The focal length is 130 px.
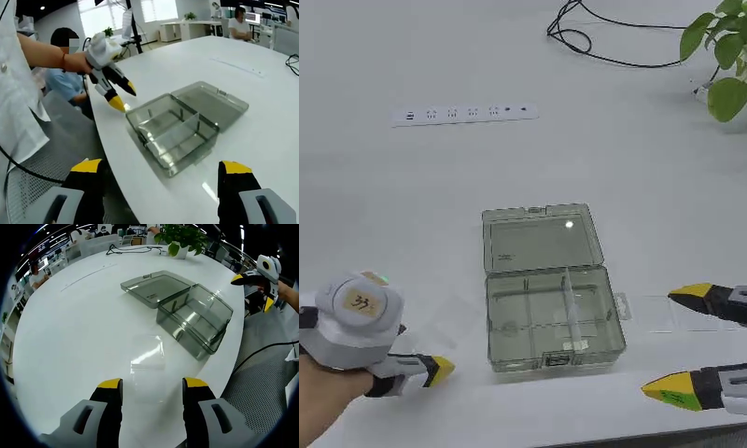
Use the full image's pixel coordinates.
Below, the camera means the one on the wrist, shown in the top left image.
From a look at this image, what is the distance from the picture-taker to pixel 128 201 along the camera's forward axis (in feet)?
0.59

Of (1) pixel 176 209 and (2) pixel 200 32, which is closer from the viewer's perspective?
(1) pixel 176 209

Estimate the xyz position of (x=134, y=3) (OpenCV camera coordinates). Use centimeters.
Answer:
(-68.8, -399.4, 368.0)

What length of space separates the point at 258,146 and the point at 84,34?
17.012 ft

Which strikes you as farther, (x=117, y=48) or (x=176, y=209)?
(x=117, y=48)

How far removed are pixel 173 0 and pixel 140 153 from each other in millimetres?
6024

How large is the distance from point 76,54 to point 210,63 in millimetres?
514

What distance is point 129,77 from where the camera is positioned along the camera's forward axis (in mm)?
550

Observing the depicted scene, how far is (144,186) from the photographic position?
196mm

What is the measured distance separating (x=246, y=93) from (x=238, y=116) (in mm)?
151

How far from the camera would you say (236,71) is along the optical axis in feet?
1.35

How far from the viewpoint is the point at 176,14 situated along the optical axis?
4.32 meters

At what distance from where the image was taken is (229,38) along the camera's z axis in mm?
878

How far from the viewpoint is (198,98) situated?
30.1 cm

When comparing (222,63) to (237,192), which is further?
(222,63)

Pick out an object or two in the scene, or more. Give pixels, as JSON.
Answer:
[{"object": "box", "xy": [172, 129]}]

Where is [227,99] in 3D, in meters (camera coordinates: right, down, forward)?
(0.185, -0.027, 0.277)

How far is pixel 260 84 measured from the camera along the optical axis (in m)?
0.32
